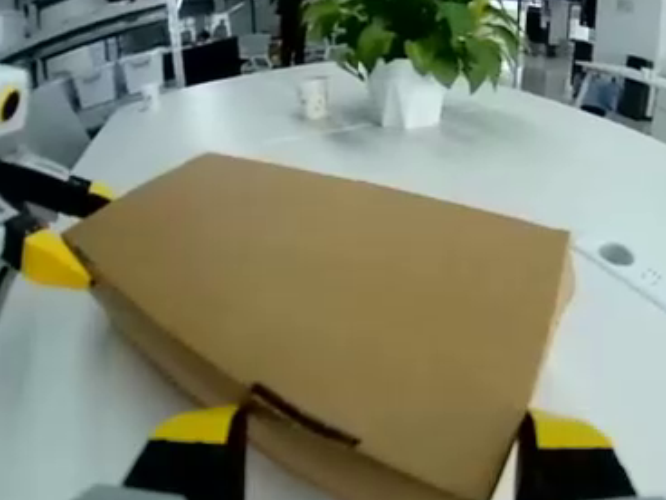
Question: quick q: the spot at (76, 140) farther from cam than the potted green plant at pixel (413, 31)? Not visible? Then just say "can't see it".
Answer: Yes.

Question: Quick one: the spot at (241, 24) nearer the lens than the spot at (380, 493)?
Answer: No.

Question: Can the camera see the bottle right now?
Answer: No.

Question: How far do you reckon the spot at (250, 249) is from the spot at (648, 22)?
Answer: Roughly 212.3 inches.

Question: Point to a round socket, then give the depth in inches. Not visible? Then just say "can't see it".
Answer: (612, 256), 11.6 inches

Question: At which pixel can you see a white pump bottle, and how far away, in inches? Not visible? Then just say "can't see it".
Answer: can't see it

